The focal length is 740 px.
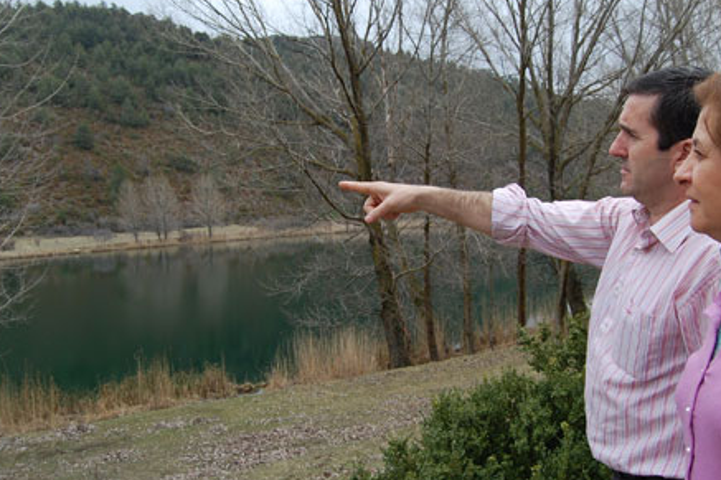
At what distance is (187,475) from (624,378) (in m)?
6.78

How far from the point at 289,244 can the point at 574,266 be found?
30.6 m

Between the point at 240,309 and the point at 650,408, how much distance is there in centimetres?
2535

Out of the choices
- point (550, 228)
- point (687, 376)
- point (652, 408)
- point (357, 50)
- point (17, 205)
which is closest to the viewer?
point (687, 376)

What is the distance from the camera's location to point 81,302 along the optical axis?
30.0 m

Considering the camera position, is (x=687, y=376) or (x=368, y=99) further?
(x=368, y=99)

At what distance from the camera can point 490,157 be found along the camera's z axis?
15688 mm

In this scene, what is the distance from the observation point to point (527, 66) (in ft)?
42.6

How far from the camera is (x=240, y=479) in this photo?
746 cm

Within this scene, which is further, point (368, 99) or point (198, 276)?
point (198, 276)

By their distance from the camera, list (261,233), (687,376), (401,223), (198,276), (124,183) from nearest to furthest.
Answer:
(687,376) → (401,223) → (198,276) → (261,233) → (124,183)

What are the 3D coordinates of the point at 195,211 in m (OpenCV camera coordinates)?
(-13.33, -2.26, 61.05)

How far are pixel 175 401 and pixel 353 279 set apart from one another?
4.60m

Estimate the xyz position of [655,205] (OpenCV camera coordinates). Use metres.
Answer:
(0.79, -0.09, 1.95)

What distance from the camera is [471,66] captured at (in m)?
14.6

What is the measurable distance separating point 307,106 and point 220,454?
7414 mm

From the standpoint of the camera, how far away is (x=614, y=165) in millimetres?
14838

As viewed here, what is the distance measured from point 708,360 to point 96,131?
81042mm

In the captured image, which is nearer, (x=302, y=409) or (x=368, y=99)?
(x=302, y=409)

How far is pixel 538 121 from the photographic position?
47.0ft

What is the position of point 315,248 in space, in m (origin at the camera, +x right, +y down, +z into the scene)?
(-1.24, 0.23, 21.01)

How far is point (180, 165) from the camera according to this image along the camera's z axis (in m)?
76.1

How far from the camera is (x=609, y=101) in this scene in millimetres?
13855
